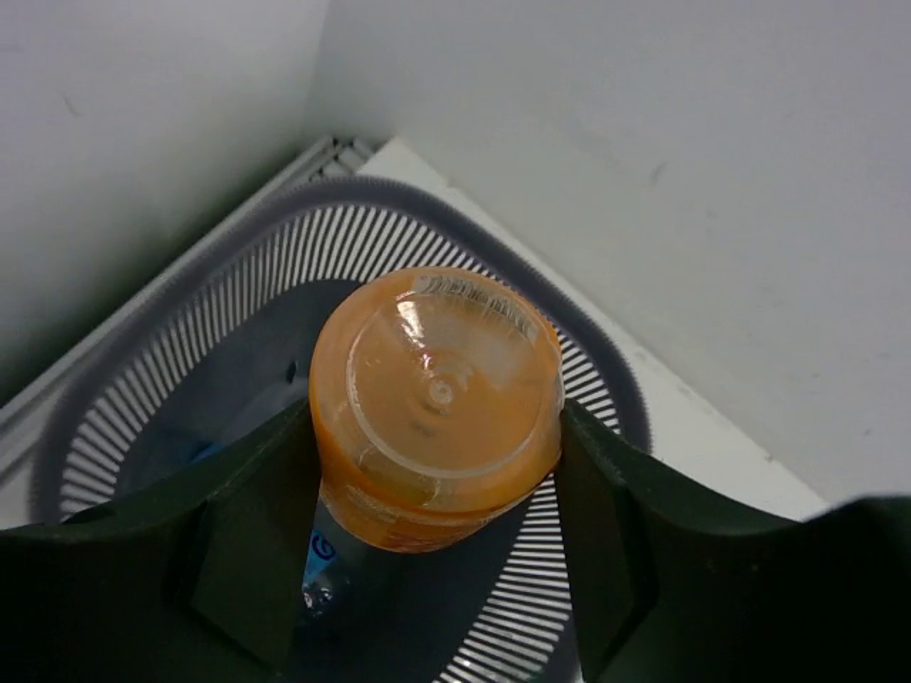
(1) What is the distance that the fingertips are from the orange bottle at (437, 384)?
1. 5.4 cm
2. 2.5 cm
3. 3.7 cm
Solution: 2
